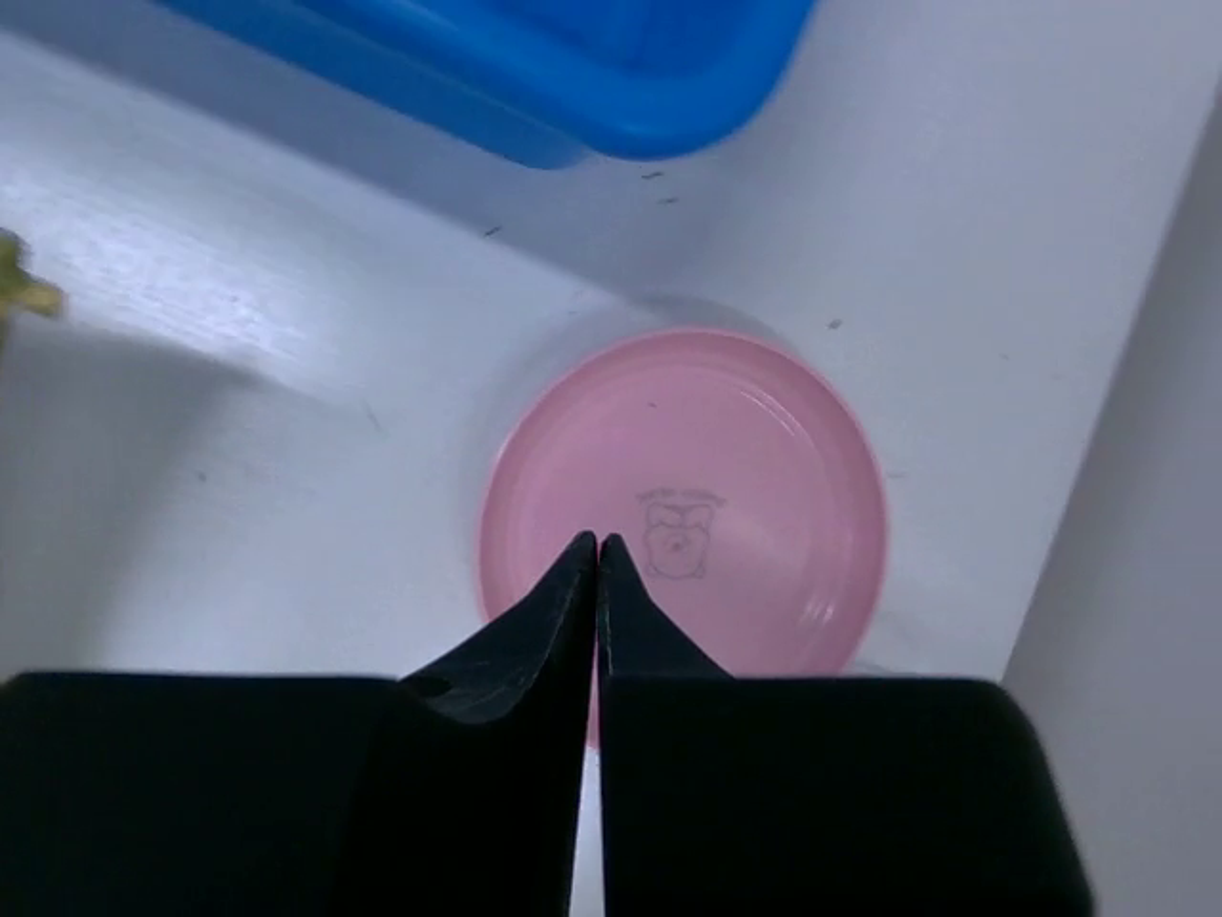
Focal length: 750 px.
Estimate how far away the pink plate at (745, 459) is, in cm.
36.1
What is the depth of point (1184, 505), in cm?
39.7
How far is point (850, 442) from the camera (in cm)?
36.1
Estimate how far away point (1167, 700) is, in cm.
36.5
